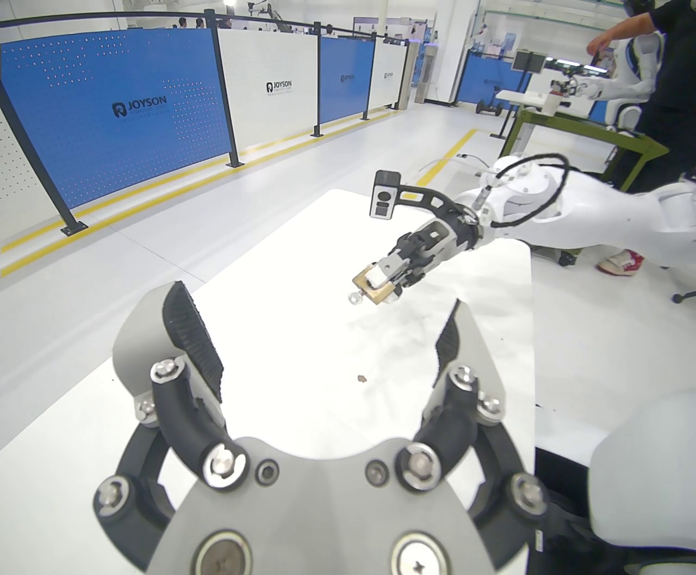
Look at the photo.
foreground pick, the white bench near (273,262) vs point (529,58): the white bench near (273,262)
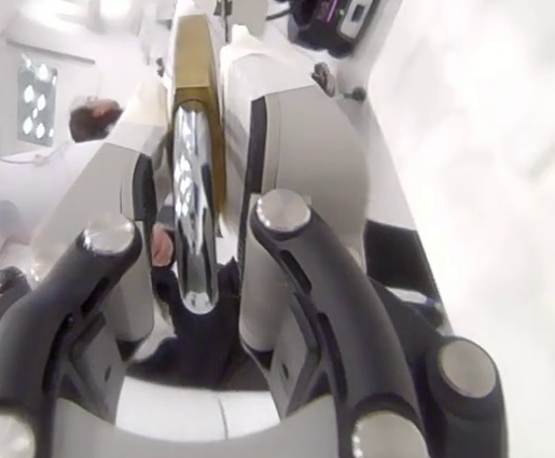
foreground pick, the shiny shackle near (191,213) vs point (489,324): the shiny shackle near (191,213)
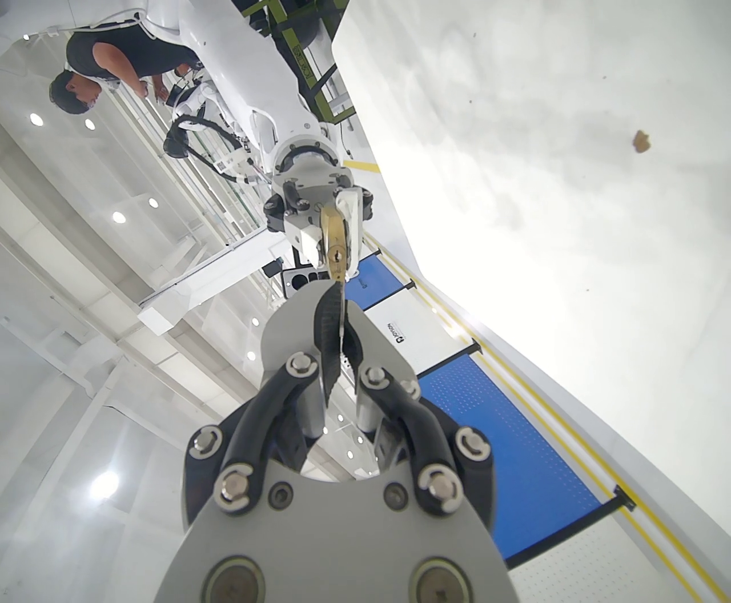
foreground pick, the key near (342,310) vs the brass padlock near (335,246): the key
